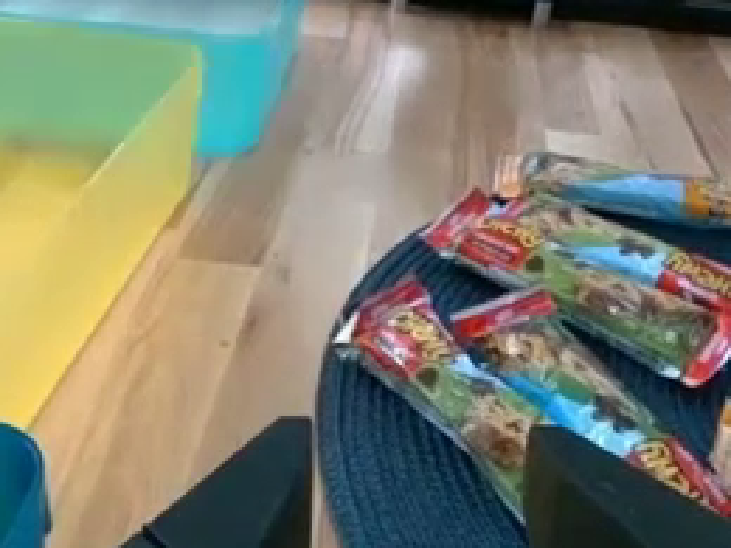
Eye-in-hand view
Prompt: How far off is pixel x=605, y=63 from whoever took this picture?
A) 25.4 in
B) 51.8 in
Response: A

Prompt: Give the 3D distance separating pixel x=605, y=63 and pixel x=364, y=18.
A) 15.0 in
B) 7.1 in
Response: B

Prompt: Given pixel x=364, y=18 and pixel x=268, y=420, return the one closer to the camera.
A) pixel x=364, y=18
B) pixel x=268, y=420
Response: B

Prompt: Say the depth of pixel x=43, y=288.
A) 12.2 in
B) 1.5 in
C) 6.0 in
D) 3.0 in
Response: A

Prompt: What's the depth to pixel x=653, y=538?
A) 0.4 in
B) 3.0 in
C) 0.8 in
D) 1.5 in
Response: B

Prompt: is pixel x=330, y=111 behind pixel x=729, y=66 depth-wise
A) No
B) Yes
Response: A

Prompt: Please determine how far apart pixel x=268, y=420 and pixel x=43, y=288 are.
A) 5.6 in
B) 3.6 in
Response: B

